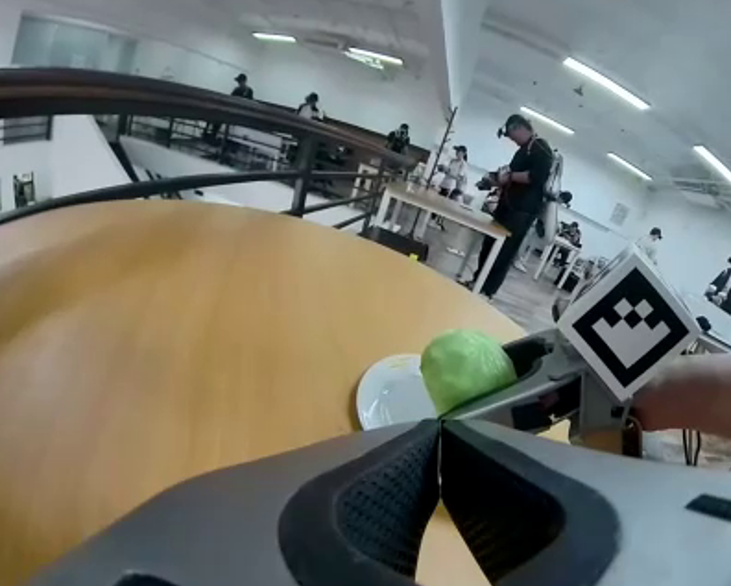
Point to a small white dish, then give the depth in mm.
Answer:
(388, 392), 265 mm

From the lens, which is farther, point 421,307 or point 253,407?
point 421,307

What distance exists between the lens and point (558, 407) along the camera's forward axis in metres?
0.149

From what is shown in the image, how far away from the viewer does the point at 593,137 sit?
425.8 cm

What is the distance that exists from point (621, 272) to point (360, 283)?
0.388 metres

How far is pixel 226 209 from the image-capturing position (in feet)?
1.970

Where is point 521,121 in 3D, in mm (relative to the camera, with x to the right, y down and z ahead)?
(1327, -1569, 1974)

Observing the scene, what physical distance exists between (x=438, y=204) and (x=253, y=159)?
13.539 ft

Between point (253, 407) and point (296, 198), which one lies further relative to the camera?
point (296, 198)

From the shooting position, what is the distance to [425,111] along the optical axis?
18.290ft

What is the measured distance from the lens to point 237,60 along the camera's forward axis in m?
5.844

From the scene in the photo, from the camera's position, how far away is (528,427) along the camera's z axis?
154 mm

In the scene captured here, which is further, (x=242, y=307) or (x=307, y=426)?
(x=242, y=307)

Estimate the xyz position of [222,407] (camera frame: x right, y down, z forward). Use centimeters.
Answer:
(-11.9, 9.2, 21.8)

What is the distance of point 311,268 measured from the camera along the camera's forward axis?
1.538ft

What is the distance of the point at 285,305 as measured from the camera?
0.363 m

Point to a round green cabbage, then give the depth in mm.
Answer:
(467, 368), 194 mm

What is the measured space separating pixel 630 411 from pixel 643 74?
5.273 metres

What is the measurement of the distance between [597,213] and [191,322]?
7.104 metres
